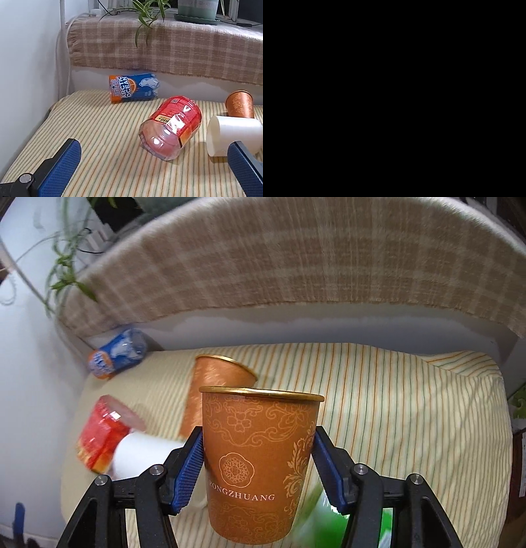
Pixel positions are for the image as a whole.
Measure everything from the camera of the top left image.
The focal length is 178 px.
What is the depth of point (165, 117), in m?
0.271
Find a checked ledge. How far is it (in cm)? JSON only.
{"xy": [195, 53], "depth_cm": 43.1}
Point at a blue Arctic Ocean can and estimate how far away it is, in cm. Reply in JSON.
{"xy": [133, 88], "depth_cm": 42.6}
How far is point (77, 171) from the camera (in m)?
0.250
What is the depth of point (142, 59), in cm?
45.8
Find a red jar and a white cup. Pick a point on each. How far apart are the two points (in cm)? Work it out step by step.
Red jar: pixel (170, 128), depth ≈ 25.3 cm
White cup: pixel (235, 135), depth ≈ 25.8 cm
Difference across the image ≈ 10.9 cm
Depth difference = 25.8 − 25.3 = 0.5 cm
Straight-line distance = √(difference across the image² + depth difference²) = √(10.9² + 0.5²) = 10.9 cm
